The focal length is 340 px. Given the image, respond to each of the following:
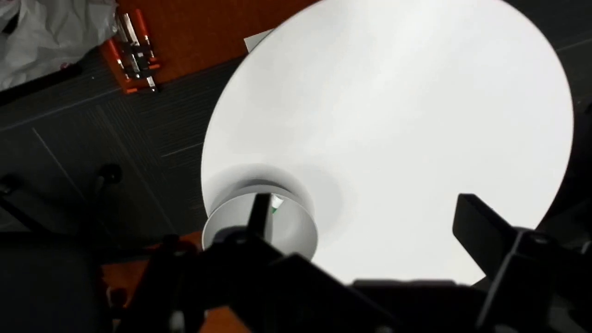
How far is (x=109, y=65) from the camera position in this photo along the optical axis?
1.12 metres

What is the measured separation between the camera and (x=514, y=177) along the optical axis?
571mm

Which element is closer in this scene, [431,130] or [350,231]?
[431,130]

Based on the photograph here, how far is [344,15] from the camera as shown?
43.9 centimetres

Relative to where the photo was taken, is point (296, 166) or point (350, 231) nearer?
point (296, 166)

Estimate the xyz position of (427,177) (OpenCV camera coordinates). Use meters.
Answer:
(0.212, 0.016, 0.558)

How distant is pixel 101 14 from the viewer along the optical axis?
98.6 cm

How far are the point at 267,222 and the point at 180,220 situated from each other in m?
1.40

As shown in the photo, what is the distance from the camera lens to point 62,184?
51.64 inches

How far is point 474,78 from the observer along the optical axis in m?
0.49

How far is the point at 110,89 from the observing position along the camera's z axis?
117.1 centimetres

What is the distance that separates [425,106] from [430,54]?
2.90 inches

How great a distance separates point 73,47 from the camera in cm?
93.2

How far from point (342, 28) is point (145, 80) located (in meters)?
0.91

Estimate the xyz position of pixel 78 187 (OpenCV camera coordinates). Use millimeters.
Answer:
(-856, 78, 1321)

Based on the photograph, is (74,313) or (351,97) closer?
(351,97)

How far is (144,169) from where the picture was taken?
131.5cm

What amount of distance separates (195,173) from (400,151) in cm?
99.2

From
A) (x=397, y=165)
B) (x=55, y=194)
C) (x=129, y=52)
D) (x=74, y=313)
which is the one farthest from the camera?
(x=55, y=194)

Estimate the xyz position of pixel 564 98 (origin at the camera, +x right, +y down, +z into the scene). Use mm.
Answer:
(403, -104, 513)

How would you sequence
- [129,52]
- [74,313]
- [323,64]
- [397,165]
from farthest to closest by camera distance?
[129,52], [74,313], [397,165], [323,64]

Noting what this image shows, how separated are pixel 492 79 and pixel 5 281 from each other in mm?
1243

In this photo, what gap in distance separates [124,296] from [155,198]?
0.52 metres
